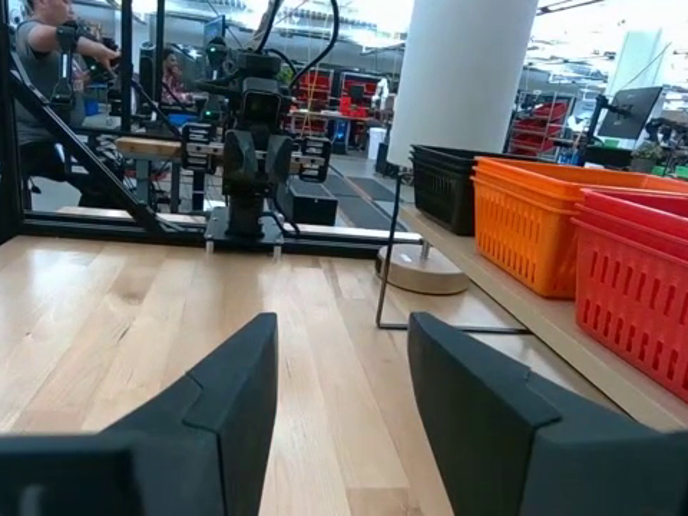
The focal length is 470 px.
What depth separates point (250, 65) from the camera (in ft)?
2.081

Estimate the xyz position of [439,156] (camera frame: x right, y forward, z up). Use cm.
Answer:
(8.8, 44.4, 9.4)

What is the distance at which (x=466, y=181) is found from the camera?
0.416 meters

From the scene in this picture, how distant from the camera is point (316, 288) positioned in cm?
64.7

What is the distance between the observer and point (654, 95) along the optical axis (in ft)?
11.924

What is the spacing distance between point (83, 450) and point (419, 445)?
1.222 feet

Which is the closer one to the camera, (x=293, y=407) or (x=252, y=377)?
(x=252, y=377)

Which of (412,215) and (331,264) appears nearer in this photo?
(412,215)

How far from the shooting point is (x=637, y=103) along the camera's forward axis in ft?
12.254

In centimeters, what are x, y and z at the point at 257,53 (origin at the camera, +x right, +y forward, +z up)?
(-12.0, 63.2, 28.1)

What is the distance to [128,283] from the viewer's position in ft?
1.842

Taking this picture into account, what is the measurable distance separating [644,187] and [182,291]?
0.482 meters

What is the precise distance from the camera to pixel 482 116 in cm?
58.7

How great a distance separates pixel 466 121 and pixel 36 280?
0.558m

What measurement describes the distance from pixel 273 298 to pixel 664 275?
1.474ft

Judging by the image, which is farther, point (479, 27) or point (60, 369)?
point (479, 27)

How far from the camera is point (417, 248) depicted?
0.767 metres

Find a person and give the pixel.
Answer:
[43, 58]
